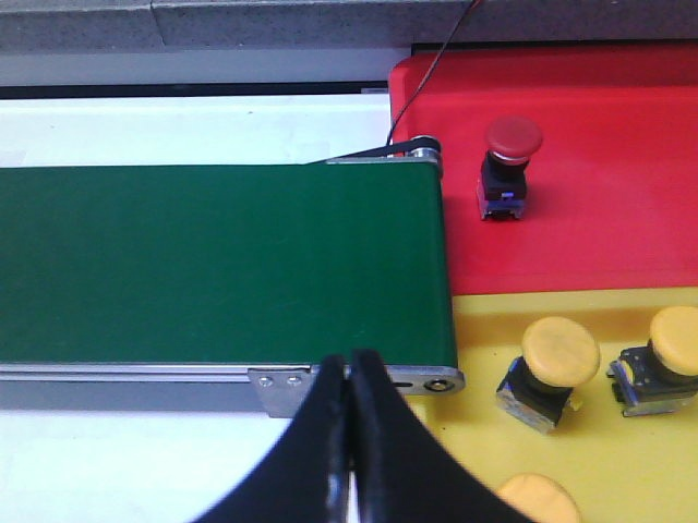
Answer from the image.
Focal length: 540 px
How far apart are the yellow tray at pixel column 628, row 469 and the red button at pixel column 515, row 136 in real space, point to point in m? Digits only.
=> 0.211
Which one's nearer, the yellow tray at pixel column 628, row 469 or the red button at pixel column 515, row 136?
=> yellow tray
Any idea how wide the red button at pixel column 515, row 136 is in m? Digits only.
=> 0.036
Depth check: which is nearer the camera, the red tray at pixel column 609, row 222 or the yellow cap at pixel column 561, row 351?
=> yellow cap
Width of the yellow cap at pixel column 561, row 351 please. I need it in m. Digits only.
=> 0.037
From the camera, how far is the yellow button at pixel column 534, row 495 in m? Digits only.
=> 0.232
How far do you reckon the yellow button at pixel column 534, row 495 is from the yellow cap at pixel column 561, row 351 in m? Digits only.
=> 0.070
